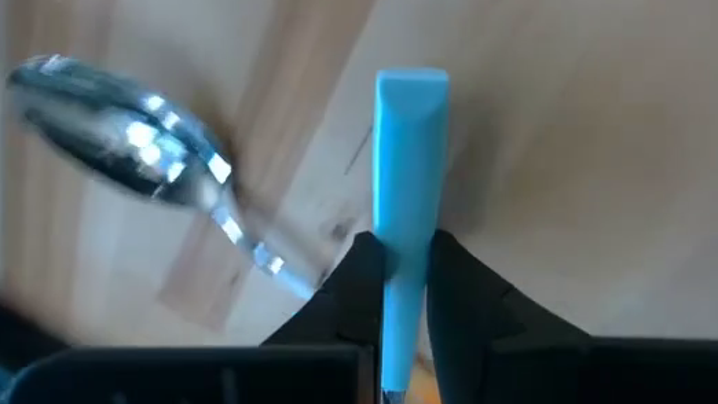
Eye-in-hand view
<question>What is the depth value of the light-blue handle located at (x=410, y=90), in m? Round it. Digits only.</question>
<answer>0.08</answer>
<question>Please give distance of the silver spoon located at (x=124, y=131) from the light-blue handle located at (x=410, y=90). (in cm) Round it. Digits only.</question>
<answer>6</answer>
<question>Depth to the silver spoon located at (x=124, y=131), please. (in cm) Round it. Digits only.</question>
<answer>10</answer>
